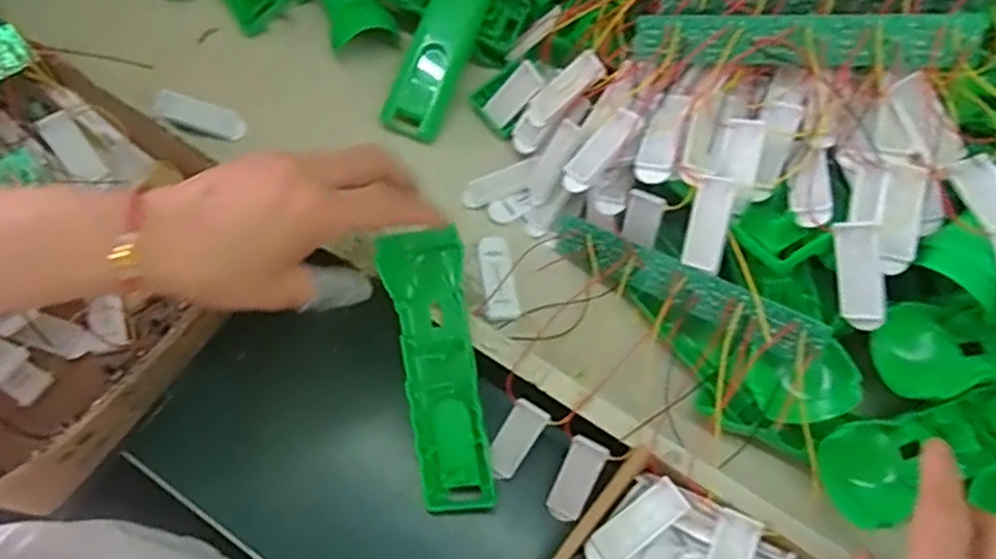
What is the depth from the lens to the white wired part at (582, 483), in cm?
40.5
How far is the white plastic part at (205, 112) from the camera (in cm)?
48.3
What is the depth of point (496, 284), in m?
0.45
